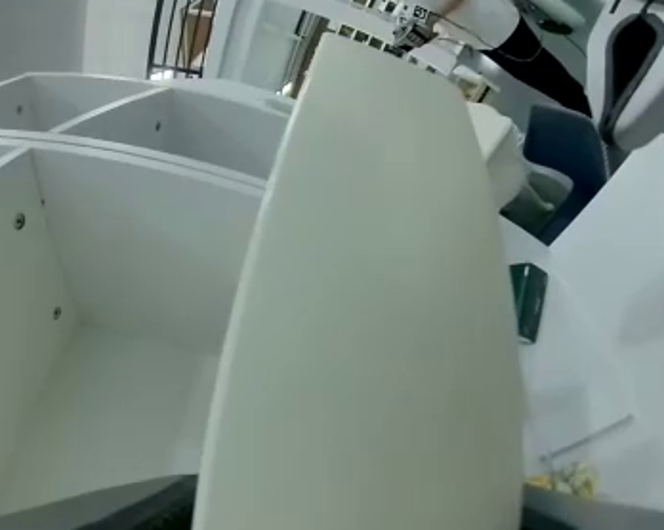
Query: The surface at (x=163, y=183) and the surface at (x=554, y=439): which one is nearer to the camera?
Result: the surface at (x=163, y=183)
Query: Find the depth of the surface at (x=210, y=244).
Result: 25.7 centimeters
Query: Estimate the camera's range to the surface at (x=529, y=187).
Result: 140.9 centimeters
